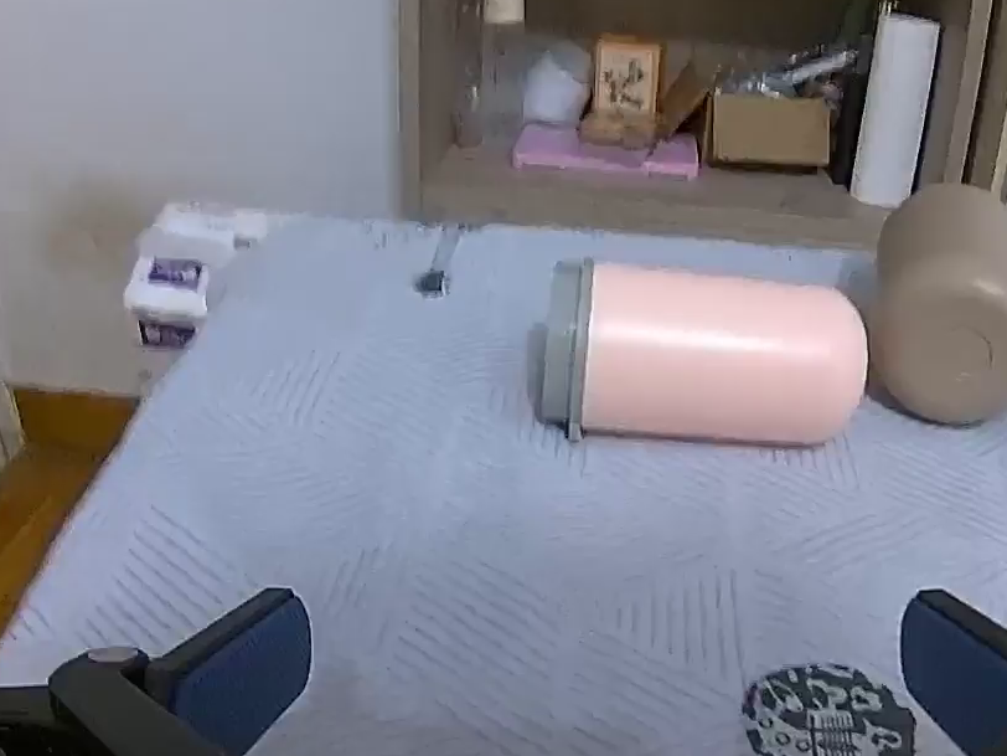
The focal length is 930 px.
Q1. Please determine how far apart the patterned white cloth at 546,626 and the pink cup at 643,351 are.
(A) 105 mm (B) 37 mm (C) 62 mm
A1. (A)

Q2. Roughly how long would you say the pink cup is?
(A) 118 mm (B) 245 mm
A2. (A)

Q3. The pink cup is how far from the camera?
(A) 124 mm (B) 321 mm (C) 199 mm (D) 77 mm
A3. (B)

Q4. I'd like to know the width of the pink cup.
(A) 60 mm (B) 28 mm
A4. (A)

